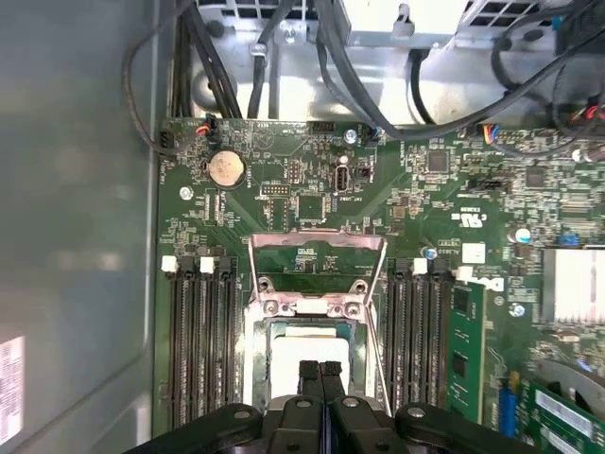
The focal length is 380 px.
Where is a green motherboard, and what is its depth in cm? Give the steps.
Position in the image: (460, 207)
Edges: (157, 277), (543, 277)
Apparent size = 543 - 157 = 386 px
Physical size: about 22.5 cm
Depth = focal length * physical size / apparent size = 380 * 22.5 / 386 = 22.2 cm
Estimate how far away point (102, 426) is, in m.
0.17
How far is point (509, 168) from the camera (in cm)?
21.9
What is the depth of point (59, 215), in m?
0.13
